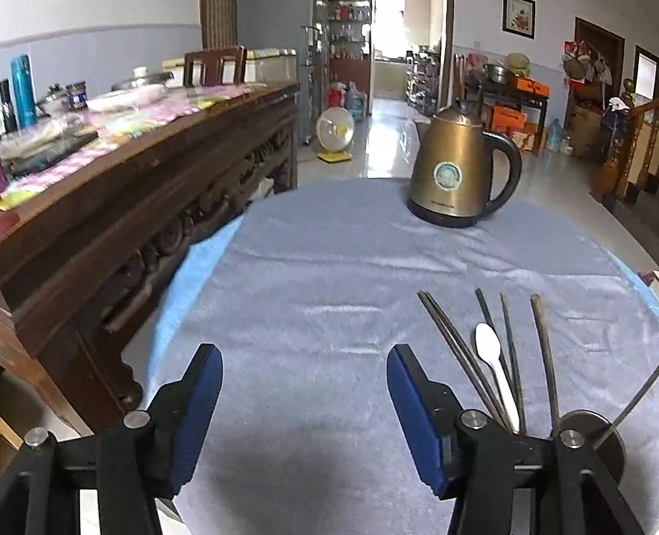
Q1. Does the gap between the lens and the grey tablecloth @ (331, 281) exceed 20 cm?
A1. yes

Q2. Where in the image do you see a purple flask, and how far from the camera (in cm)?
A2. can't see any purple flask

Q3. checking depth order, pixel (197, 137) or pixel (485, 105) nearer the camera?
A3. pixel (197, 137)

Q4. Give the pixel coordinates of a dark wooden sideboard.
A4. (83, 222)

Q5. How far apart are pixel (408, 36) and pixel (441, 231) in real space, point to point? (in cm) A rough figure will do.
A5. 464

Q6. Locate a white spoon and estimate the distance from the camera (cm).
A6. (490, 354), 38 cm

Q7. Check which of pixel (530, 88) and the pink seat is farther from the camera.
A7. no pink seat visible

